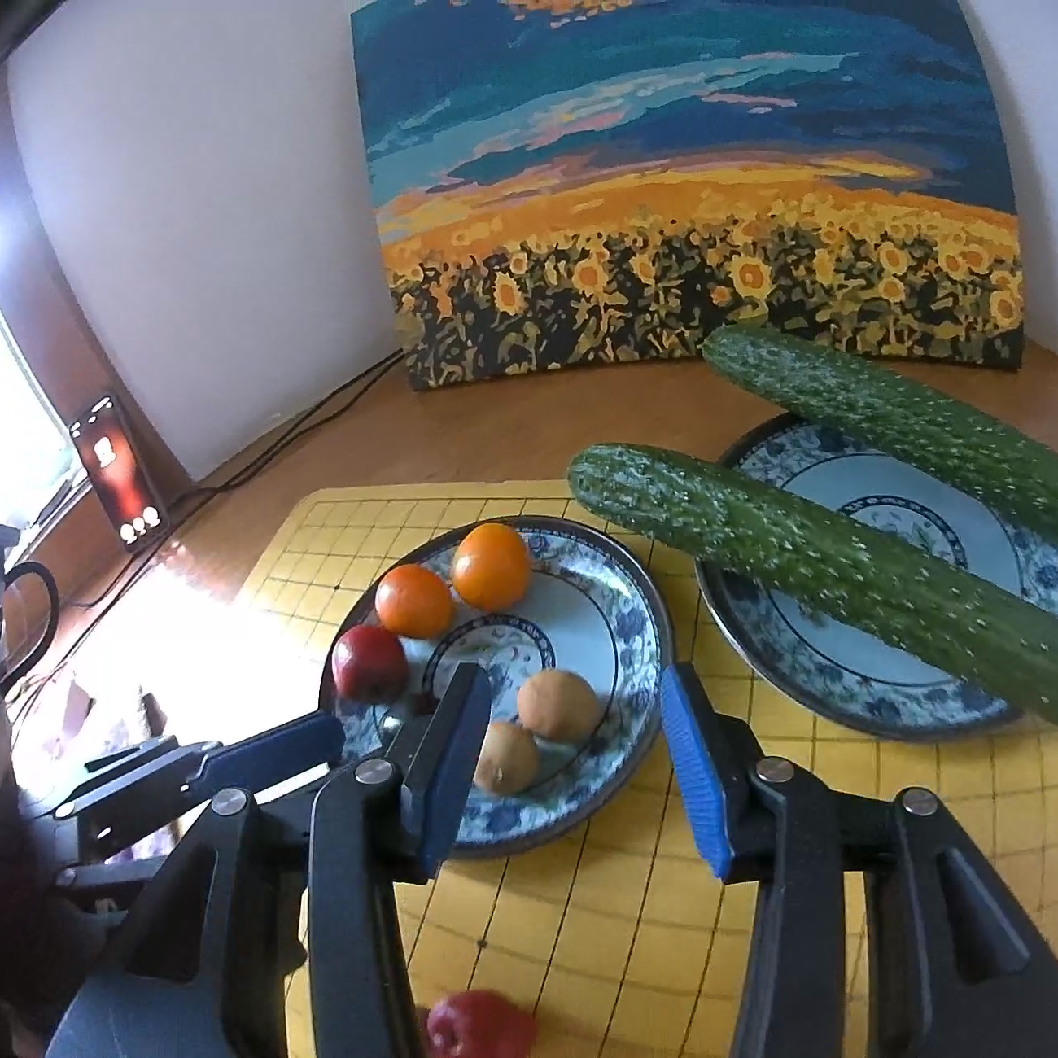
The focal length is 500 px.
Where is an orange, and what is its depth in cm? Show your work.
Position in the image: (493, 563)
Endpoints: (479, 608), (505, 524)
Apparent size = √((505 - 479)² + (608 - 524)²) = 88 px
Physical size ≈ 3.5 cm
Depth = focal length · physical size / apparent size = 500 · 3.5 / 88 = 19.9 cm
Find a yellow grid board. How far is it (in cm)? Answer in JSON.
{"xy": [606, 931], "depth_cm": 12.3}
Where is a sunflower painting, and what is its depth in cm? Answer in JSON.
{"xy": [601, 181], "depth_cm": 27.5}
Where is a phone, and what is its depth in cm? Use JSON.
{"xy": [150, 523], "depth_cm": 37.6}
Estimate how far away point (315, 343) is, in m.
0.422
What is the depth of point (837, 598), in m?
0.136
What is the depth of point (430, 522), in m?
0.270
